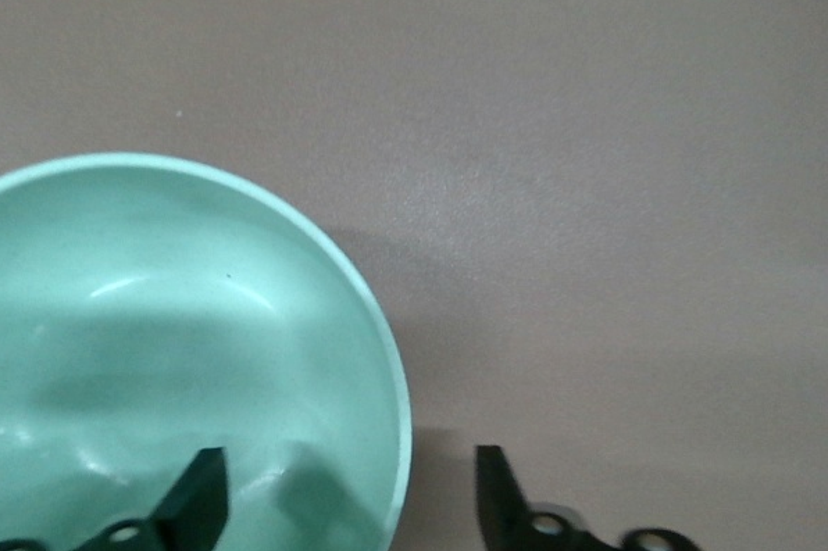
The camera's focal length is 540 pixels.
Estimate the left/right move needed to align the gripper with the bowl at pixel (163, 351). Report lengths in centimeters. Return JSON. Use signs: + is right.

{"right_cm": -5.8}

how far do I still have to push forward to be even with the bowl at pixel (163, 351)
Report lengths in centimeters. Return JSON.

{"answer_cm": 0.6}

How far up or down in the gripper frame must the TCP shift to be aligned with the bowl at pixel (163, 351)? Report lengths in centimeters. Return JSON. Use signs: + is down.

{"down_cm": -3.5}

